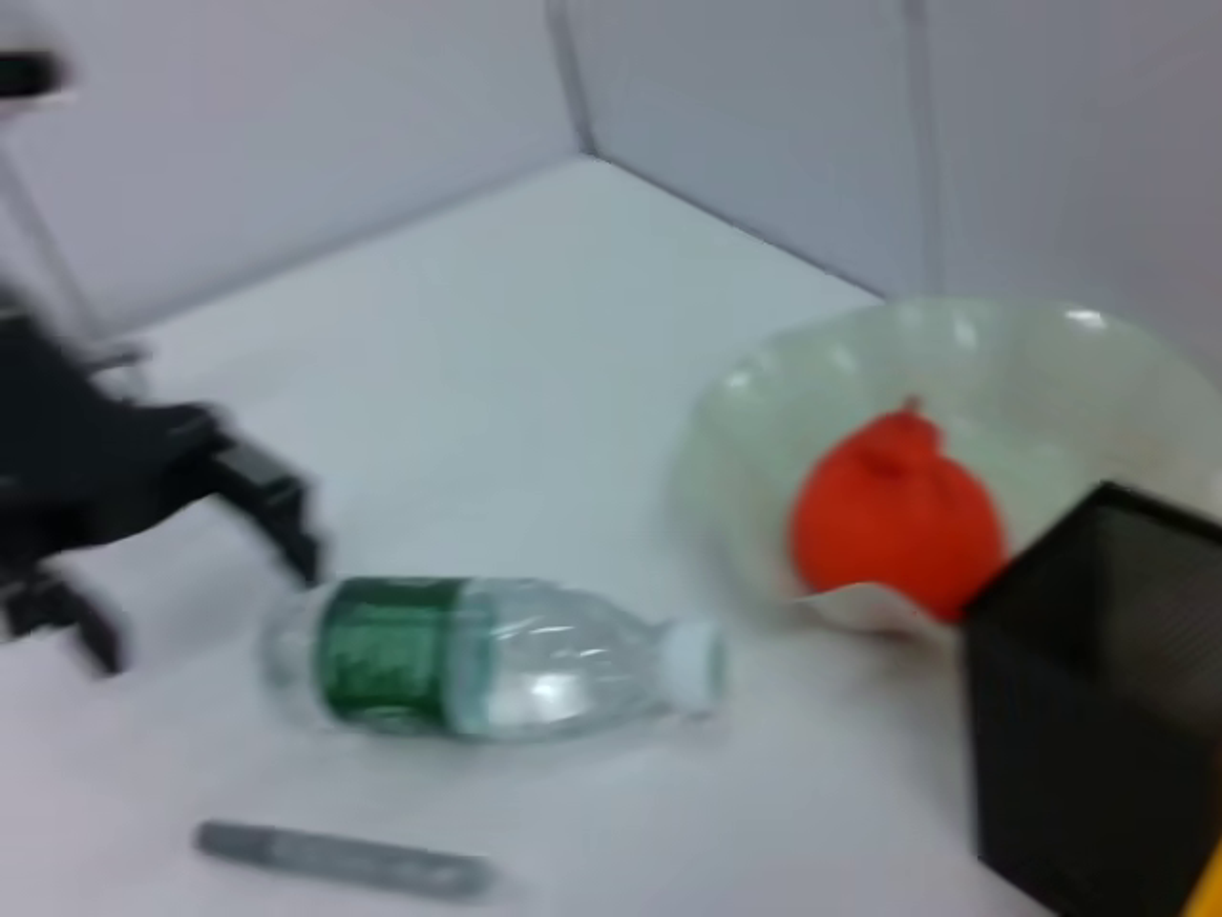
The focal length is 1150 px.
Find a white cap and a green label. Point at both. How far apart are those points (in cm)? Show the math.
White cap: at (694, 648), depth ≈ 40.8 cm
Green label: at (384, 635), depth ≈ 42.7 cm
Offset across the image ≈ 11.3 cm
Depth offset = 42.7 - 40.8 = 1.9 cm
Straight-line distance = √(offset across the image² + depth offset²) = √(11.3² + 1.9²) = 11.5 cm
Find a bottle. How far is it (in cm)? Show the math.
Location: (503, 660)
Opposite edges: (262, 656), (722, 662)
Size in the image = √((722 - 262)² + (662 - 656)²) = 460 px
Actual size ≈ 17.7 cm
Depth = focal length × actual size / size in the image = 1150 × 17.7 / 460 = 44.2 cm
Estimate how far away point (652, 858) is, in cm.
39.2
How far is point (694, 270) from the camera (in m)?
0.733
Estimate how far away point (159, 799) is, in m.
0.457
